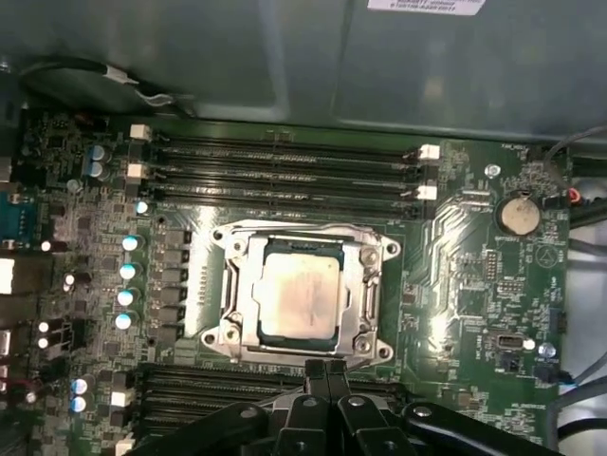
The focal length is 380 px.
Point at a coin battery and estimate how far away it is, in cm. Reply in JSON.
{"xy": [521, 214], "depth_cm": 19.7}
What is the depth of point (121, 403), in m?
0.184
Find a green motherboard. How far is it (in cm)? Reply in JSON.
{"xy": [474, 286], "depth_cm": 20.2}
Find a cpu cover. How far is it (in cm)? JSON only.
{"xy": [360, 286], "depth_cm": 19.6}
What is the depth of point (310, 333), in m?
0.194
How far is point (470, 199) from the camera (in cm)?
20.4
